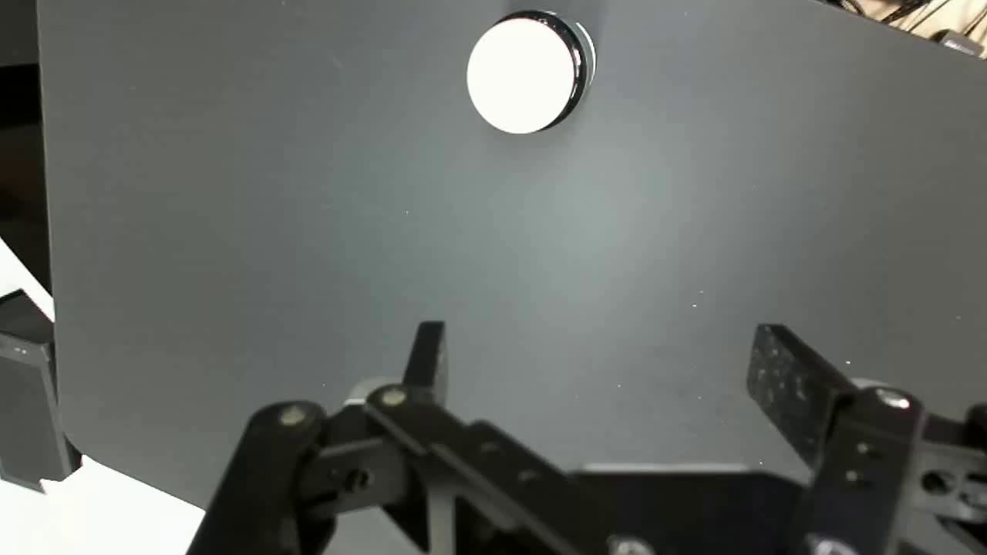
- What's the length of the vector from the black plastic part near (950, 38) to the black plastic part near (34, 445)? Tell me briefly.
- 110.5cm or so.
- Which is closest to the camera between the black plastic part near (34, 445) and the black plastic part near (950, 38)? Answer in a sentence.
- I'd say the black plastic part near (950, 38).
